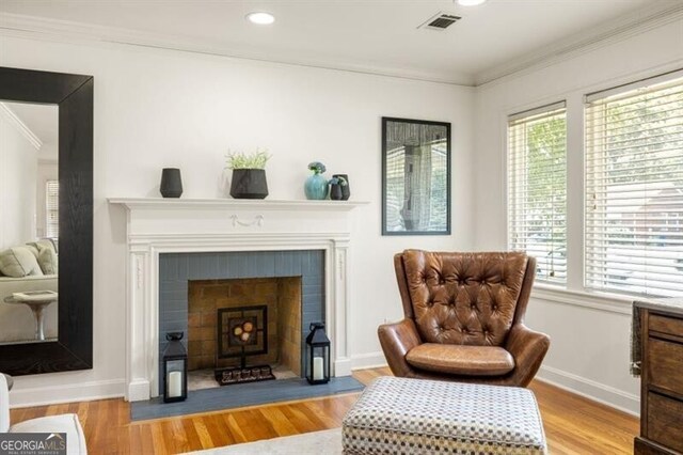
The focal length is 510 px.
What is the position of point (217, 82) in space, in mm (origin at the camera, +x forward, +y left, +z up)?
(3820, 925, 1075)

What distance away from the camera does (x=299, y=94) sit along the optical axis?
4.06 m

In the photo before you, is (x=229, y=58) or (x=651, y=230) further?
(x=229, y=58)

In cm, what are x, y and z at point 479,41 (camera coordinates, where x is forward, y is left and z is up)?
(376, -101, 136)

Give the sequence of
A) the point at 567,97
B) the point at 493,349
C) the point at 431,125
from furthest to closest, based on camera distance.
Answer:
the point at 431,125 → the point at 567,97 → the point at 493,349

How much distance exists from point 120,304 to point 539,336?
8.94 feet

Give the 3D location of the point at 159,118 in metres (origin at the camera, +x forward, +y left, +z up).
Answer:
(3.66, 1.30, 0.78)

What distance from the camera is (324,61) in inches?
162

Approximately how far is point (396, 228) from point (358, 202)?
0.54 metres

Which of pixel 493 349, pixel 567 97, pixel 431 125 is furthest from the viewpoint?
pixel 431 125

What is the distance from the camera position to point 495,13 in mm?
3252

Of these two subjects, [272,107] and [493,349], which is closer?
[493,349]

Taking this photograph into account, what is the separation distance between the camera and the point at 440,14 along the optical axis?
3.27 meters

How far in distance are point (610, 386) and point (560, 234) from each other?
1105 millimetres

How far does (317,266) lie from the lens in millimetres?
4031

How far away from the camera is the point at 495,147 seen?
447 cm

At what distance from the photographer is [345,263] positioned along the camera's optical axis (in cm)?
408

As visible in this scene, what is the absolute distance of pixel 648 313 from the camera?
256 centimetres

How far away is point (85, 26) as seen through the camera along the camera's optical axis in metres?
3.40

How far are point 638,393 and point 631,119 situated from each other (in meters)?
1.74

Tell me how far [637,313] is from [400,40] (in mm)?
2378

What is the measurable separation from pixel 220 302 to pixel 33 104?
6.23 ft

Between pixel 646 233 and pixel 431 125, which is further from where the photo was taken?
pixel 431 125
